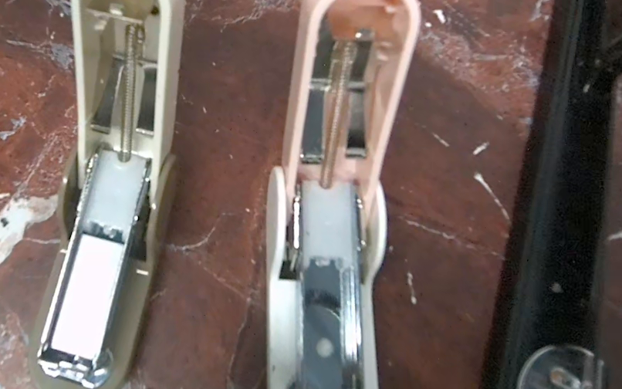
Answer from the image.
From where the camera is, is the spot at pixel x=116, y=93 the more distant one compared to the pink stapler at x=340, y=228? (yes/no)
no
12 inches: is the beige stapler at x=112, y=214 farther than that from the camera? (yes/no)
no
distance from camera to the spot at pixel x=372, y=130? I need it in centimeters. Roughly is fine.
13 centimeters
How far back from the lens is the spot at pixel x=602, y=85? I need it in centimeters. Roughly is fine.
17 centimeters
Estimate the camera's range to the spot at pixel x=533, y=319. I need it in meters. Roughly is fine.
0.16 meters
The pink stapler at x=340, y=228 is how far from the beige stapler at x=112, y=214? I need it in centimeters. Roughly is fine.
6 centimeters
